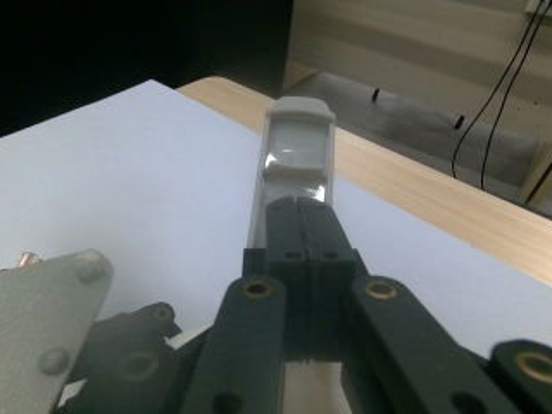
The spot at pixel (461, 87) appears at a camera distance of 1.252 meters.
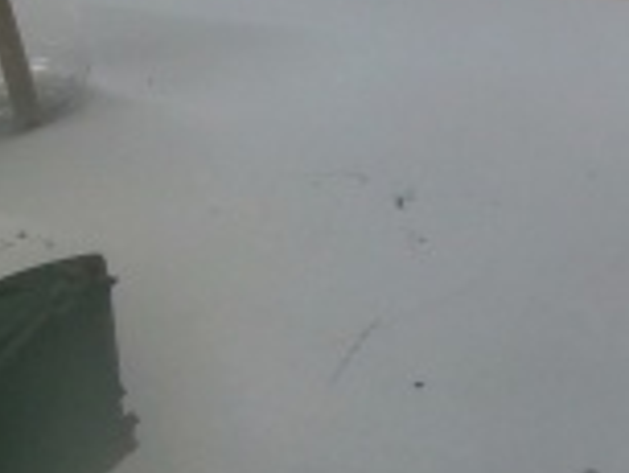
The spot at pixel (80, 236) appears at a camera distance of 0.284 meters.
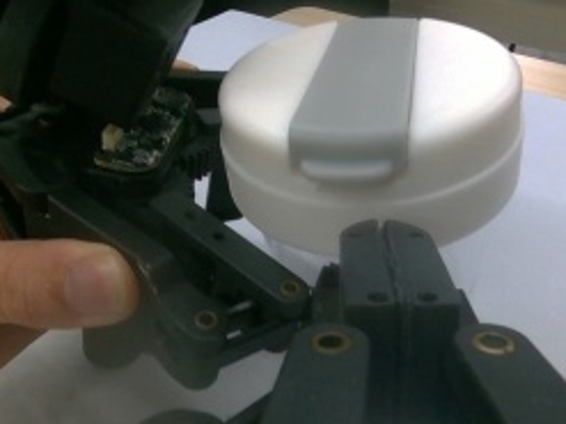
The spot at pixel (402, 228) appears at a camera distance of 0.096 meters.
